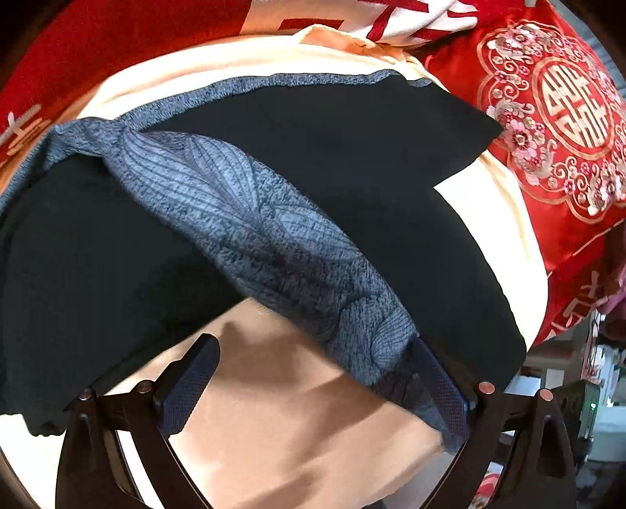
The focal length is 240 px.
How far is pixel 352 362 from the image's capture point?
0.13 metres

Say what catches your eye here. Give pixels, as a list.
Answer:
- embroidered red cushion (563,118)

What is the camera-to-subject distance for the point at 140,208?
0.387 feet

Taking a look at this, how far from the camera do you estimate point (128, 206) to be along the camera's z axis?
0.381ft

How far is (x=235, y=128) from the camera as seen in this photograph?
147 mm

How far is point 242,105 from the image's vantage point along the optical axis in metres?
0.15

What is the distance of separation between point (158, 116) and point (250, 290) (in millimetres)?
156

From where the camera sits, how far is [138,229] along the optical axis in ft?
0.38

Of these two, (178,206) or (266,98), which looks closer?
(178,206)

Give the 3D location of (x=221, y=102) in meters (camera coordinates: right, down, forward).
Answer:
(-0.074, -0.128, 0.149)

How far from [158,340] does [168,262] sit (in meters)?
0.04

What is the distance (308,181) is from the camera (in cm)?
15.1

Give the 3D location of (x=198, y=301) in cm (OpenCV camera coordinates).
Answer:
(-6.4, 2.1, 12.1)

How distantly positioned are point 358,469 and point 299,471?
4.4cm

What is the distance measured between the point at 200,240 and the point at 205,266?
0.01 meters

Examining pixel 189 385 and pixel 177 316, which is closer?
pixel 189 385

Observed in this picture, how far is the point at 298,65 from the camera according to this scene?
0.20m

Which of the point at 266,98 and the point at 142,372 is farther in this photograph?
the point at 266,98
